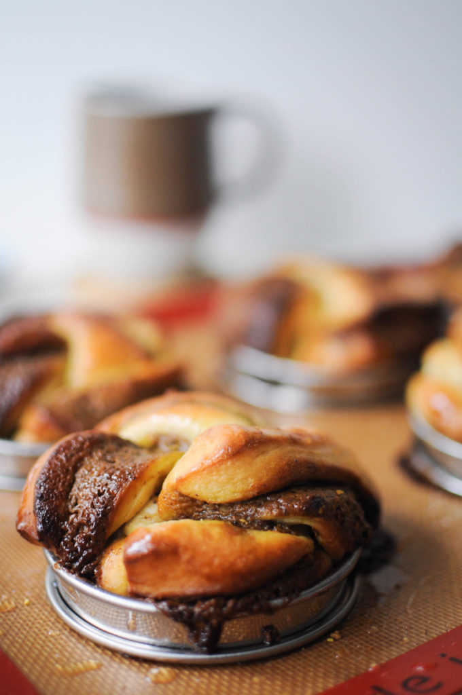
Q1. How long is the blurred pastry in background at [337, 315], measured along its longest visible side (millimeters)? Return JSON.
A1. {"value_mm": 102}

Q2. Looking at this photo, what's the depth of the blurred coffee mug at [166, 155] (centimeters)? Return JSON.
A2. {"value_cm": 69.4}

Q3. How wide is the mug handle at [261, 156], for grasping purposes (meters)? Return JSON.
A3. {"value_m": 0.043}

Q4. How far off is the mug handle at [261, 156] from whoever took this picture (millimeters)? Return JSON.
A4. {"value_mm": 759}

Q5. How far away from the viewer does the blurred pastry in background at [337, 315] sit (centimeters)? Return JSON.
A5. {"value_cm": 57.3}

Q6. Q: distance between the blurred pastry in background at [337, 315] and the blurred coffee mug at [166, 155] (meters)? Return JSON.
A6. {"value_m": 0.176}

